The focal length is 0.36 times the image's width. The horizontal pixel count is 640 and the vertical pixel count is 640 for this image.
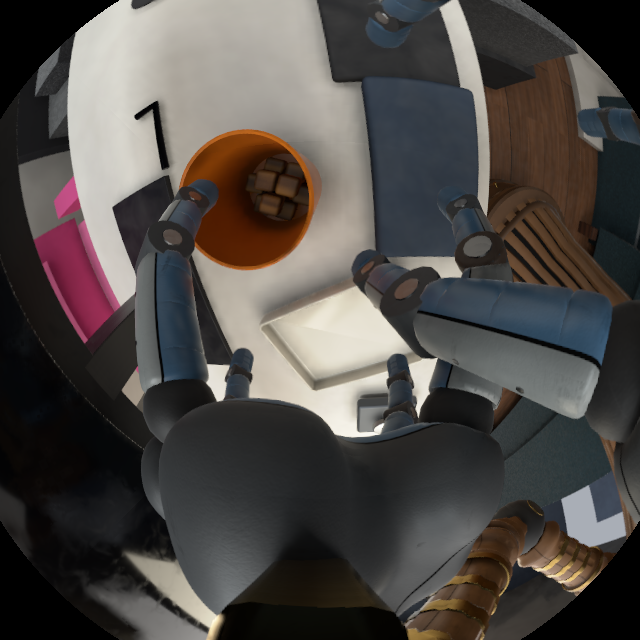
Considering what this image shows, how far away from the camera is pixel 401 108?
14.9cm

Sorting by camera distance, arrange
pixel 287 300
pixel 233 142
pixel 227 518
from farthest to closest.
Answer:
pixel 287 300 → pixel 233 142 → pixel 227 518

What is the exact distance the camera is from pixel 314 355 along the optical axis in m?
0.398

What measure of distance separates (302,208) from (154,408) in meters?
0.257

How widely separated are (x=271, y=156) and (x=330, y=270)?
16.8 cm

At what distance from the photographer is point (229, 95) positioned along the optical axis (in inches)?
6.41

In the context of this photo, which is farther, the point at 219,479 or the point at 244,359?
the point at 244,359

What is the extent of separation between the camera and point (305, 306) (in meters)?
0.307

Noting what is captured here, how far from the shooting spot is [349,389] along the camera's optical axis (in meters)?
0.459

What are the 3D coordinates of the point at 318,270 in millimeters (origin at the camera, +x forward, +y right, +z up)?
(306, -2, 68)

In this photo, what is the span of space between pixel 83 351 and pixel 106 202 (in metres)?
0.289

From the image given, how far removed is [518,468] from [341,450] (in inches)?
100.43

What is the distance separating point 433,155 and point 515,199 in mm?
747

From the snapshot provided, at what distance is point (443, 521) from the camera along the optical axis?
28 mm

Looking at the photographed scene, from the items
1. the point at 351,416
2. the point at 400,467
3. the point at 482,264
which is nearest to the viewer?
the point at 400,467

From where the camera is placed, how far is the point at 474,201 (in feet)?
0.275

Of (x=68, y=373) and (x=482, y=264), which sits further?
(x=68, y=373)

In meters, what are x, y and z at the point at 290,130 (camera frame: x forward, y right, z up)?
(0.196, -0.034, 0.217)

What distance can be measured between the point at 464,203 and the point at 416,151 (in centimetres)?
14.9

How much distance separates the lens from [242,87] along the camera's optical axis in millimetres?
157

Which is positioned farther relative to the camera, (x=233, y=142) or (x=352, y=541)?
(x=233, y=142)

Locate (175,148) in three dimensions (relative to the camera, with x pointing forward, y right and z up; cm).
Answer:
(20.1, -19.5, 23.2)

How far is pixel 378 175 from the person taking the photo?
20.0 cm
